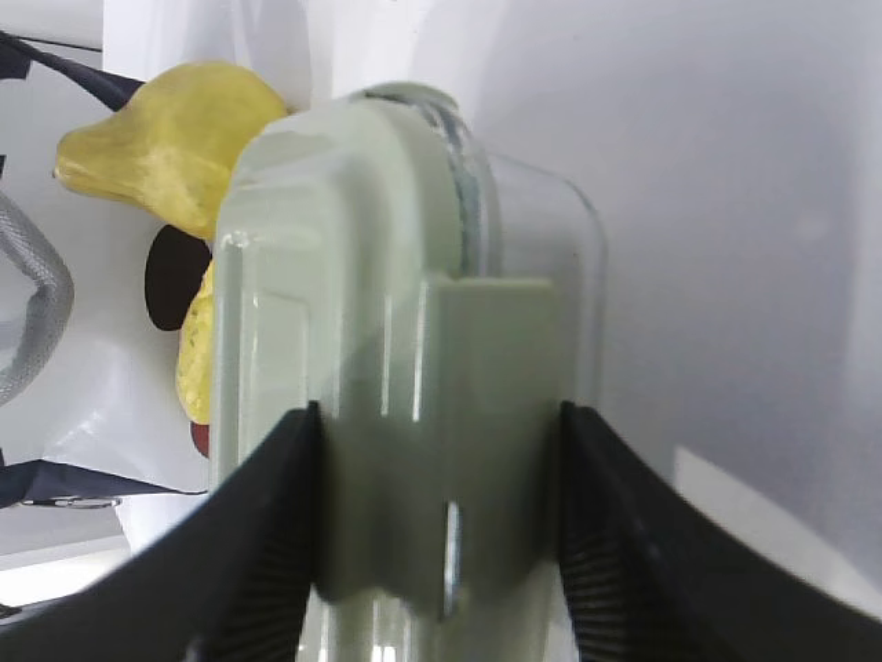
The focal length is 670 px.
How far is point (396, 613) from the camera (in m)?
0.097
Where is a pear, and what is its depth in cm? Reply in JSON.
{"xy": [163, 155], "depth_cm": 27.1}
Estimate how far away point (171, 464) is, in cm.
36.1
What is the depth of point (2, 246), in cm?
27.4
